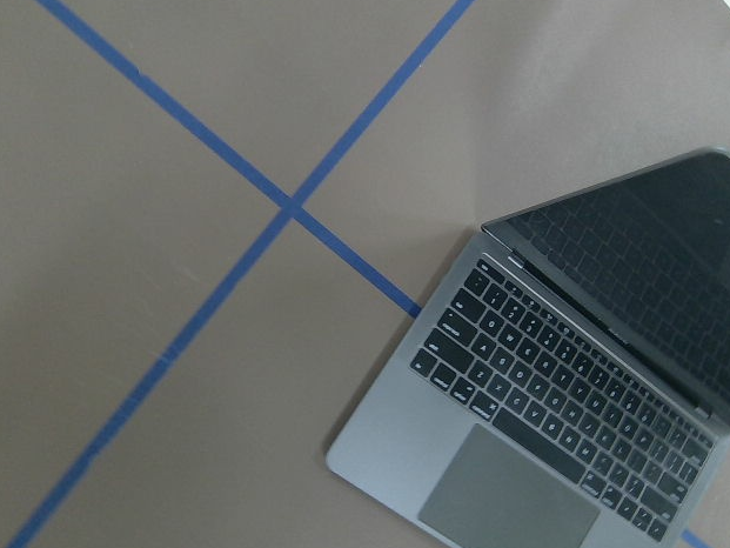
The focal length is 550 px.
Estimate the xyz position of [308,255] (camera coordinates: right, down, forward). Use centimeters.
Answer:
(-4.1, -1.3, 40.0)

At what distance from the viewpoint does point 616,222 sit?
12.30 inches

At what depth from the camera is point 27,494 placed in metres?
0.358

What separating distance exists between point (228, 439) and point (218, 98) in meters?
0.241

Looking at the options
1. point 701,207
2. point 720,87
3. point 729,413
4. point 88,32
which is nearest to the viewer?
point 701,207

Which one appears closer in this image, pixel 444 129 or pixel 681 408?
pixel 444 129

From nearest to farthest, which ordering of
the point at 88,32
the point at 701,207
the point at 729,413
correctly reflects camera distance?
the point at 701,207
the point at 88,32
the point at 729,413

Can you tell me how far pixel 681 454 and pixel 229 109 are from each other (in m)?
0.462

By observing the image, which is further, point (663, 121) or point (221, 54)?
point (663, 121)

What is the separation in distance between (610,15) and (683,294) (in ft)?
0.854

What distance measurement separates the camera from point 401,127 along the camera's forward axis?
0.416 m

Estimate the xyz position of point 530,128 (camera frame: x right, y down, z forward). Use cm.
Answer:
(13.4, -11.7, 44.0)

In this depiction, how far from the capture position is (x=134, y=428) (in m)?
0.373

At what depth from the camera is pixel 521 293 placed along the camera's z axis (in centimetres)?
42.9

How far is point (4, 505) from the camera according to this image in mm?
355

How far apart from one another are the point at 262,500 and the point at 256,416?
0.199ft

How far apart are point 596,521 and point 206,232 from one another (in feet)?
1.263

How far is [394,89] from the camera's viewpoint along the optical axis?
0.414 metres

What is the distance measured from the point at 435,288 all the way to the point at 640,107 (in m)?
0.240

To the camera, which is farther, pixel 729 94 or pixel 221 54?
pixel 729 94

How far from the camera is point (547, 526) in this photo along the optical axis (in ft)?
1.424

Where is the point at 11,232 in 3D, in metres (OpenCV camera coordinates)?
(-0.231, -0.027, 0.357)

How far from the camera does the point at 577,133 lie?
449 mm
